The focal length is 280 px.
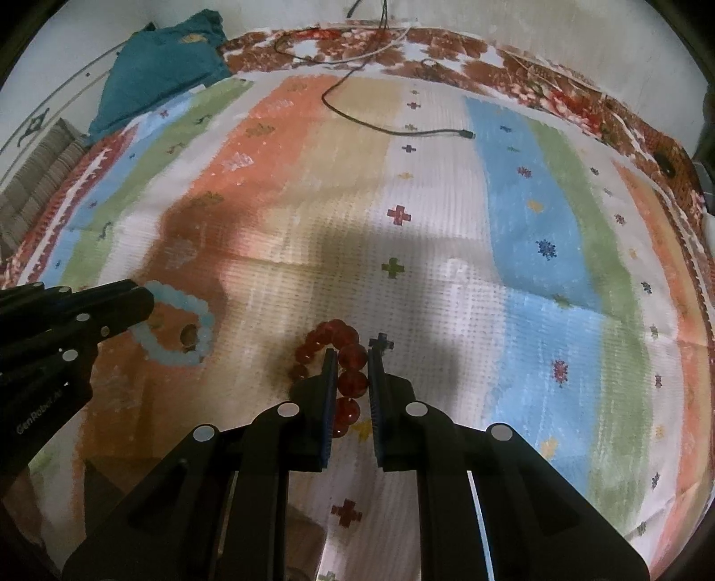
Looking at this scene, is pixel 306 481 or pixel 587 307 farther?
pixel 587 307

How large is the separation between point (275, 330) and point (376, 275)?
81 mm

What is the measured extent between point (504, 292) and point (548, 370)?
6.8 centimetres

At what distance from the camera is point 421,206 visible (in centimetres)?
22.8

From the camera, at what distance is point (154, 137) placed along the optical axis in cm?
32.6

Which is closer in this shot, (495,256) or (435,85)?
(495,256)

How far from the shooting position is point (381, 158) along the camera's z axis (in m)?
0.262

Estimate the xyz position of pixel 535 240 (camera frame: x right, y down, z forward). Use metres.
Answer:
(0.165, -0.048, 0.212)

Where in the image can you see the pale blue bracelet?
(178,326)

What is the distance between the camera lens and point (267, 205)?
23.2 cm

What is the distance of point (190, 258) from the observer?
20.9 centimetres

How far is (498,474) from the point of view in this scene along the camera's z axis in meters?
0.051

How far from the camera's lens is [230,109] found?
33.4cm

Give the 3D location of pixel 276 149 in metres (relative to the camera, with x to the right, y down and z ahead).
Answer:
(-0.091, -0.162, 0.273)

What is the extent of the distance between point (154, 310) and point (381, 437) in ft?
0.687

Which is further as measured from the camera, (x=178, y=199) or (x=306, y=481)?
(x=178, y=199)

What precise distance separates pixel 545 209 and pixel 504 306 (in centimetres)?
14.9

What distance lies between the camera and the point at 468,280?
184 millimetres
